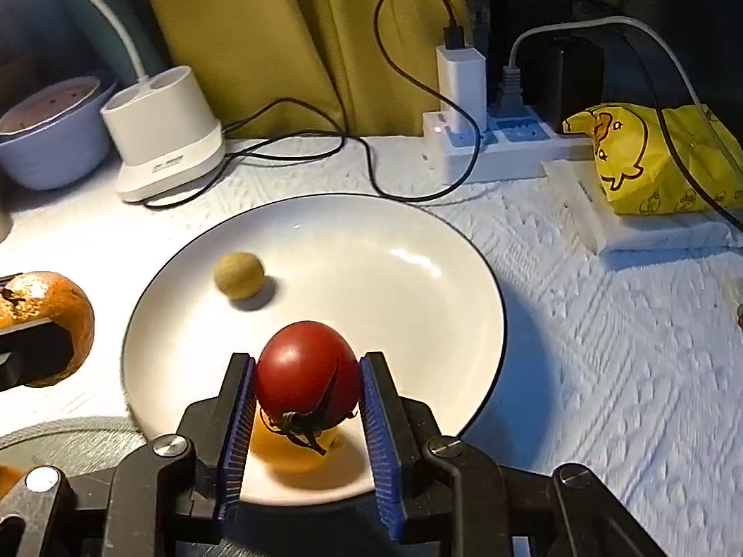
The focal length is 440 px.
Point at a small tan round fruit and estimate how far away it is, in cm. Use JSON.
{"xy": [240, 274], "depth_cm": 22.7}
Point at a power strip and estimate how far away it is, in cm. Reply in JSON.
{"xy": [489, 143], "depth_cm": 27.9}
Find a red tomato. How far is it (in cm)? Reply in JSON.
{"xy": [307, 373], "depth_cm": 10.9}
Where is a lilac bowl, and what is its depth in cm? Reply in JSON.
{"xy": [52, 143], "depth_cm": 33.3}
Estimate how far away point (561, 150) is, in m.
0.27
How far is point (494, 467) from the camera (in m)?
0.07
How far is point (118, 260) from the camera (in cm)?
29.3
